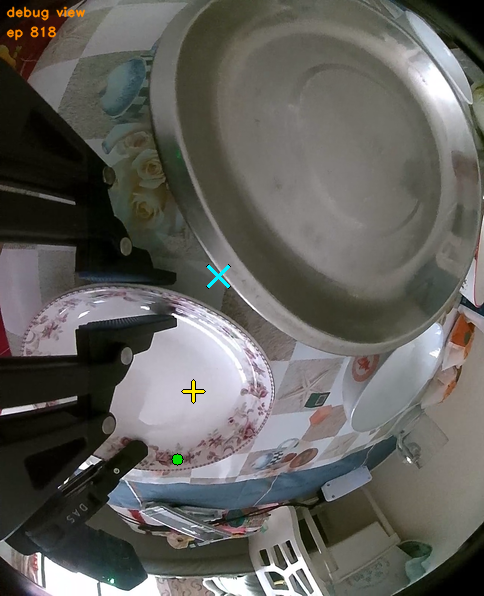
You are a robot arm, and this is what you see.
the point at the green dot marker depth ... 16.9 cm.
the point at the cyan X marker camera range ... 13.5 cm.
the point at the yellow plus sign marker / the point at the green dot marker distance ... 8.4 cm.
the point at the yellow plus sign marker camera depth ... 15.7 cm.
